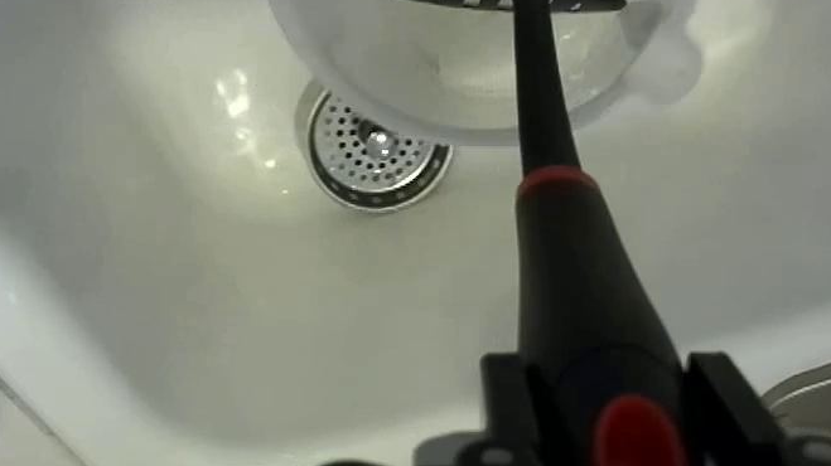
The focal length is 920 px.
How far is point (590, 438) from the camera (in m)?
0.14
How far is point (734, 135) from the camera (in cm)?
48.0
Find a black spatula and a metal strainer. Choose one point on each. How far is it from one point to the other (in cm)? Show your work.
Black spatula: pixel (589, 284), depth ≈ 17.6 cm
Metal strainer: pixel (376, 153), depth ≈ 50.8 cm
Gap across the image ≈ 10.3 cm
Depth gap = 50.8 - 17.6 = 33.2 cm
Total distance = √(gap across the image² + depth gap²) = √(10.3² + 33.2²) = 34.8 cm
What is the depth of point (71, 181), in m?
0.39
